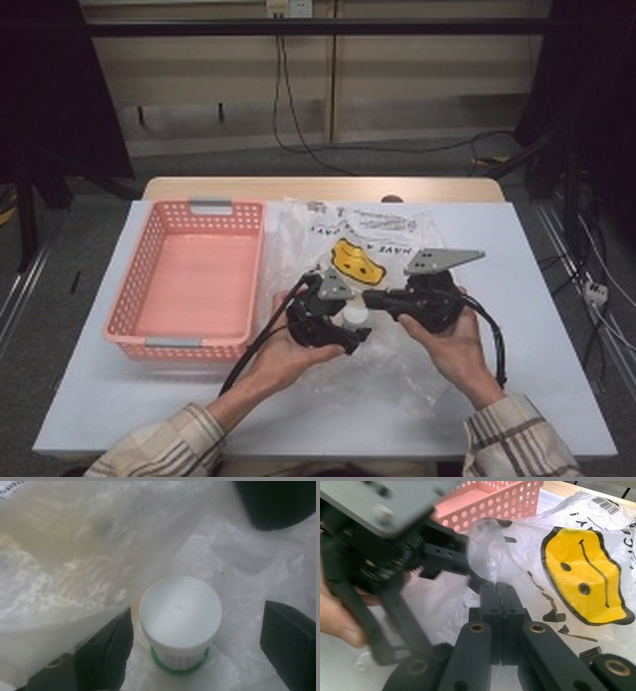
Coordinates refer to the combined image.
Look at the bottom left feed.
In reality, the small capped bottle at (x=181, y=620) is 42mm wide.
